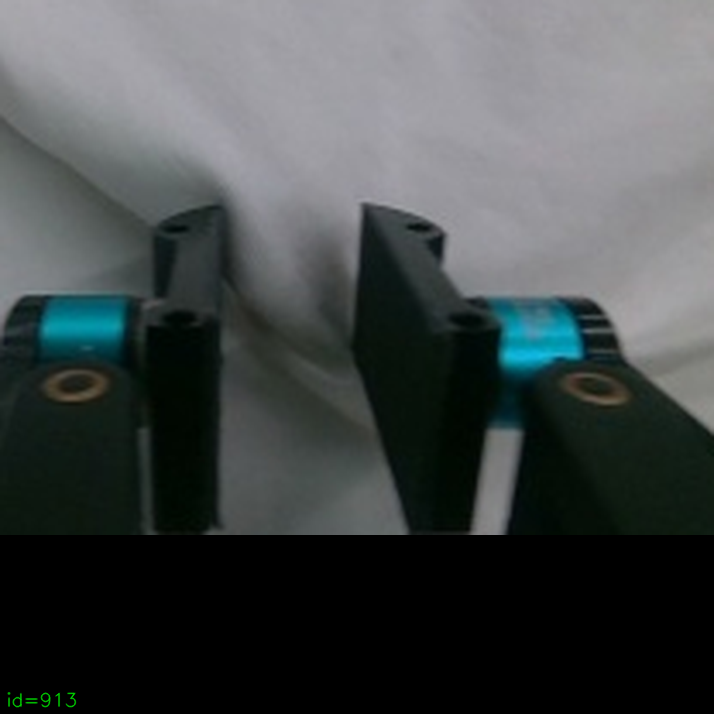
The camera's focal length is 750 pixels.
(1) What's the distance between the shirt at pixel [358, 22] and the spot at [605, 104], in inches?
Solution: 2 inches
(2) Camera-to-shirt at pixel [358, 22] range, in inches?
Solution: 6 inches
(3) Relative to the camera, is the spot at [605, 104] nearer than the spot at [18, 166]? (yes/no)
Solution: no
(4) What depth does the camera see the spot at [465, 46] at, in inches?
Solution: 7 inches
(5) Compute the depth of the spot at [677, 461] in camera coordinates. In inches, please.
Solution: 3 inches
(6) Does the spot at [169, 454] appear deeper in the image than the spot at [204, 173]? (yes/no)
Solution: no
